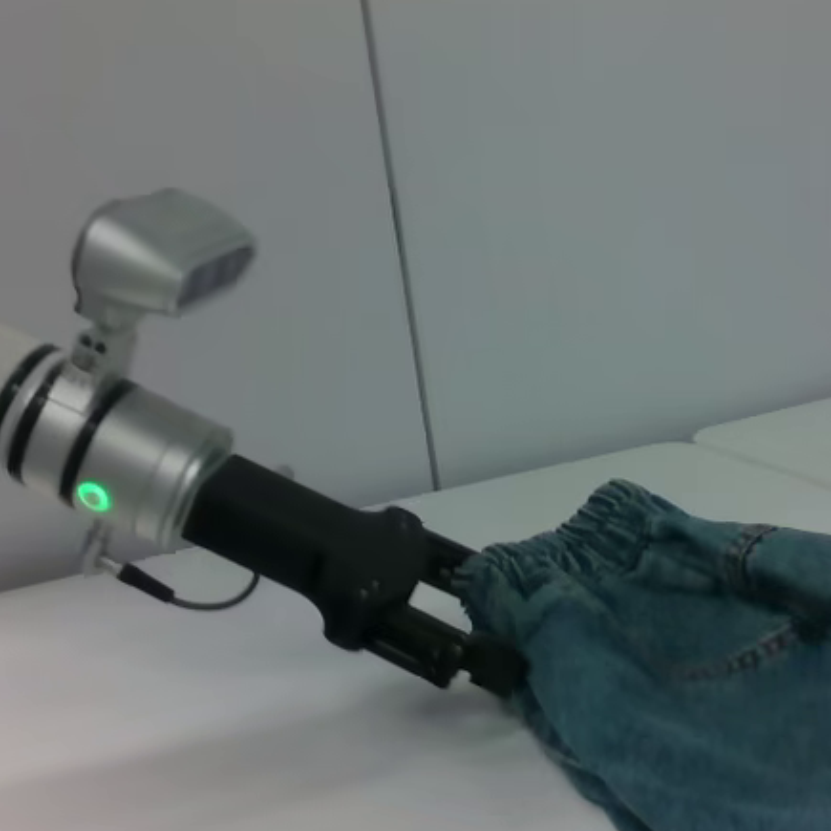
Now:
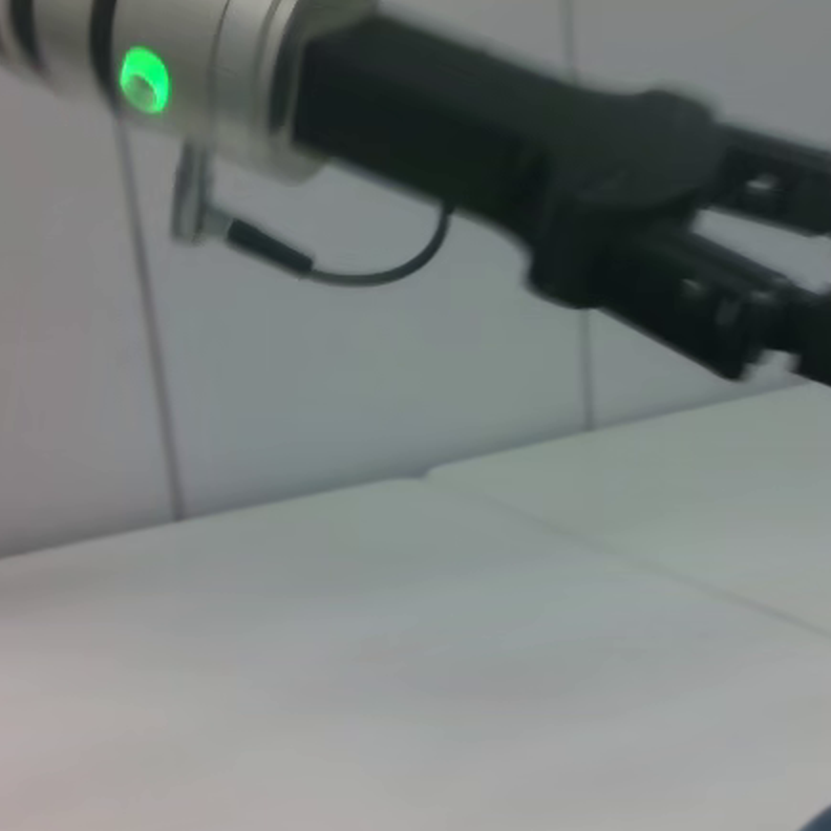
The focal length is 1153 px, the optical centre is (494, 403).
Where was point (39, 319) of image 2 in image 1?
[293, 284]
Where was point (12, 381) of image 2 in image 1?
[270, 348]
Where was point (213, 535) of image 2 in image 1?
[473, 505]
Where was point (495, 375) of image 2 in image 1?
[765, 328]
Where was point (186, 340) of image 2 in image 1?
[438, 301]
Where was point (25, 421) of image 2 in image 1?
[284, 389]
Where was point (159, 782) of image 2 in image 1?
[448, 769]
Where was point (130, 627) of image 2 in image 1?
hidden
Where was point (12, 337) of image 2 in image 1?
[268, 303]
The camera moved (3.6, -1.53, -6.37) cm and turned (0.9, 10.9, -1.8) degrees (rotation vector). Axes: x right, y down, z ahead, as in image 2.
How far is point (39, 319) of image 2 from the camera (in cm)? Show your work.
Match in image 1: (293, 284)
Lens distortion: small
With the camera's turn undone = (293, 284) rotated by (-0.9, -10.9, 1.8) degrees = (61, 286)
Disparity in y = 286 - 319 = -33 px
Pixels from centre = 286 - 403 = -117 px
Depth = (focal length * move down - pixels from centre * move ahead) / disparity = (1153 * (-1.53) - (-117) * (-6.37)) / (-33) = (-1764.09 - 745.29) / (-33) = -2509.38 / (-33) = 76.0 cm
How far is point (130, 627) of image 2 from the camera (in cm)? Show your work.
Match in image 1: hidden, so can't triangulate
Depth: about 65.8 cm
